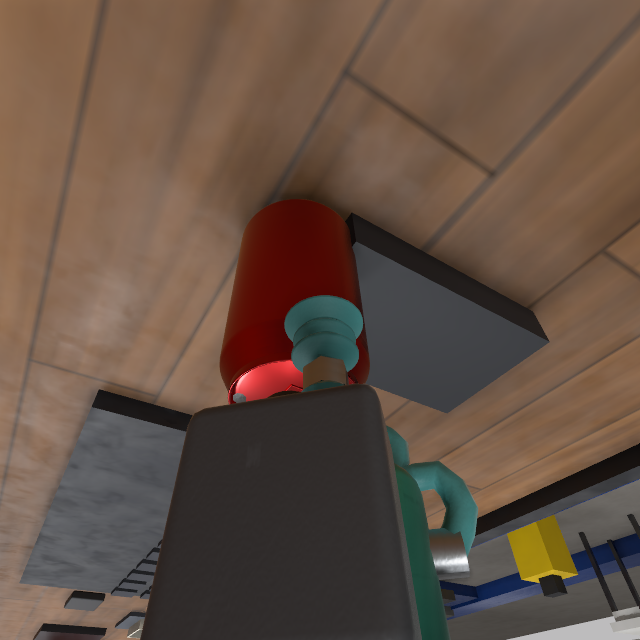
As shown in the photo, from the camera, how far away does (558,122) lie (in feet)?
0.709

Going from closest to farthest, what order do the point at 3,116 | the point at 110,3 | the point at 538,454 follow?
the point at 110,3 < the point at 3,116 < the point at 538,454

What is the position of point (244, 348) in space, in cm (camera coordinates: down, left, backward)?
(1.1, 2.9, -16.6)

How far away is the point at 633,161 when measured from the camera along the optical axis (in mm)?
232

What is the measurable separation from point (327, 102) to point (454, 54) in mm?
61

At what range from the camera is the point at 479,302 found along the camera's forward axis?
0.267m

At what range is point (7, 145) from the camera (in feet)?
0.714

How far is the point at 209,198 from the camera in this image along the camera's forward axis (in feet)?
0.791

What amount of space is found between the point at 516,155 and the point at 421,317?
104 millimetres

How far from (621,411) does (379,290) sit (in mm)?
315

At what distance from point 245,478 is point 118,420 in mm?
352

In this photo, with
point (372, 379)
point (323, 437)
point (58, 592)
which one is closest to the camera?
point (323, 437)

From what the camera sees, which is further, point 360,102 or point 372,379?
point 372,379

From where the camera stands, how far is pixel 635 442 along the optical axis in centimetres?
45.1

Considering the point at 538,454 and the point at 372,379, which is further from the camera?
the point at 538,454

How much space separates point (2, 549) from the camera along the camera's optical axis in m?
0.632

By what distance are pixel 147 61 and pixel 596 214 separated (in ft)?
0.842

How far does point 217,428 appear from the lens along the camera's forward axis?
0.217 feet

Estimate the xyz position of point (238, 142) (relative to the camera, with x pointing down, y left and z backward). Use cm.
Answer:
(-9.1, 4.2, -21.9)

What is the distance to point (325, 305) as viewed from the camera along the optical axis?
0.415 feet

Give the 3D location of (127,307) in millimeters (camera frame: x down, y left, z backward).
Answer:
(-9, 135, -298)

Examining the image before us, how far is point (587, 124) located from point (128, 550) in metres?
0.696
